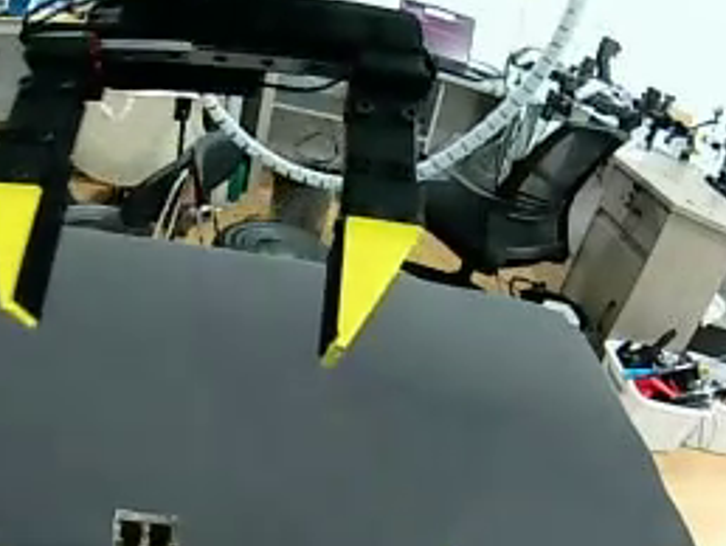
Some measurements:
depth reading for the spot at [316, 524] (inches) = 13
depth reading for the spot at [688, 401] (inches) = 70
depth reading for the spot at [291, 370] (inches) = 18
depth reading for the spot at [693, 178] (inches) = 91
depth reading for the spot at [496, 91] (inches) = 98
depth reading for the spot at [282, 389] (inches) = 17
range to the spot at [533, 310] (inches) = 26
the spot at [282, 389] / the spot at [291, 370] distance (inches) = 1
